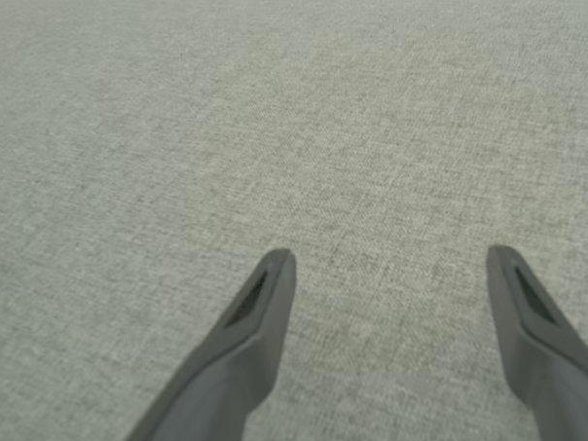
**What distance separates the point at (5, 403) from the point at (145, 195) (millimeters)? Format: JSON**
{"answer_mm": 71}

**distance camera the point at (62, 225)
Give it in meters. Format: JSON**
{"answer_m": 0.167}

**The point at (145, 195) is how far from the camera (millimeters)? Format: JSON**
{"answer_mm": 168}

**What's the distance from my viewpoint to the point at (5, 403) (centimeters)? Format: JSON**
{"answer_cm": 12.5}

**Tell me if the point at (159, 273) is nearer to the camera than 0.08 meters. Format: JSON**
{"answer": false}

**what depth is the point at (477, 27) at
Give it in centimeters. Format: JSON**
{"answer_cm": 20.8}

